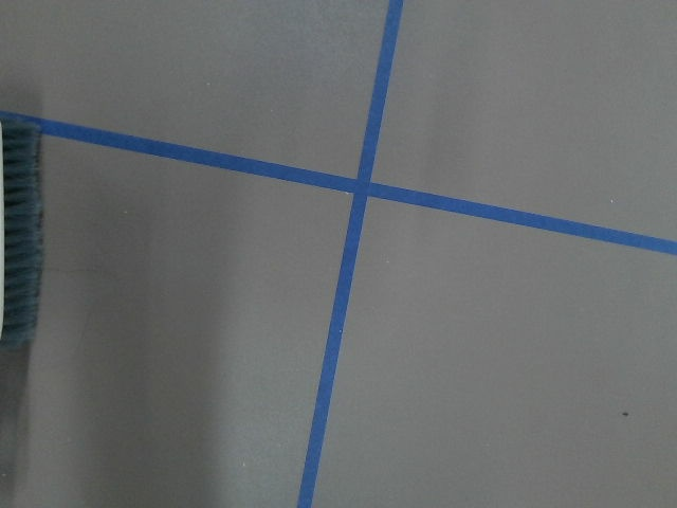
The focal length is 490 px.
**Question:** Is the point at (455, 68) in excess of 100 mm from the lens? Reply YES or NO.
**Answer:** YES

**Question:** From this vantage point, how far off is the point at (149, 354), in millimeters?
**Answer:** 336 mm

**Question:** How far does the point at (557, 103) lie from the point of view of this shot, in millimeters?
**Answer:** 361 mm

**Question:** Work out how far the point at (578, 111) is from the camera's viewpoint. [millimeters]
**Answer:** 362 mm

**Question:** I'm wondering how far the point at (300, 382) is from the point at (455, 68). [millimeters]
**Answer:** 251 mm

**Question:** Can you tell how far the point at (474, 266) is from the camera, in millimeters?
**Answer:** 358 mm

